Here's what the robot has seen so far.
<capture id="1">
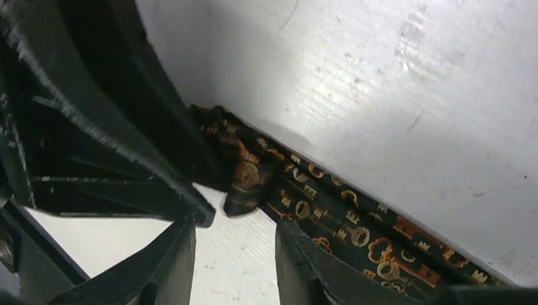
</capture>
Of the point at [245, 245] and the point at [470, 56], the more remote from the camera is the point at [245, 245].
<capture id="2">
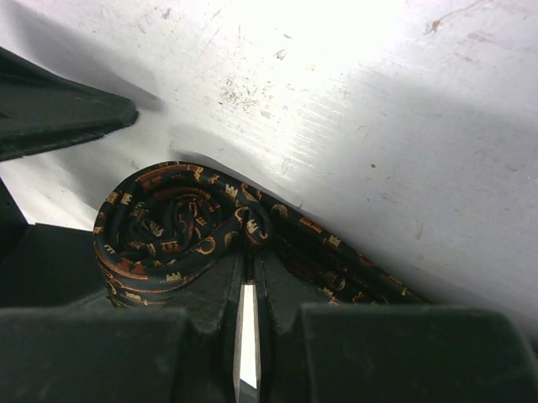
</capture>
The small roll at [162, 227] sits thirteen centimetres from the camera.
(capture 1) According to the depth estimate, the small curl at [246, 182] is nineteen centimetres from the camera.
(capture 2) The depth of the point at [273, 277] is ten centimetres.
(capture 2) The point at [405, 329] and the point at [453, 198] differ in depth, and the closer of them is the point at [405, 329].
